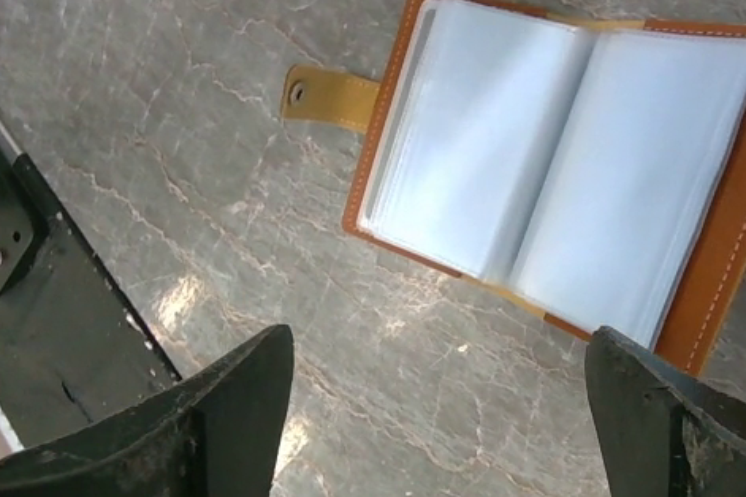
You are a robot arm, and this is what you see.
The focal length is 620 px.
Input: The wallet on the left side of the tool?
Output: Nope.
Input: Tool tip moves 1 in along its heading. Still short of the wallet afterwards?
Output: Yep.
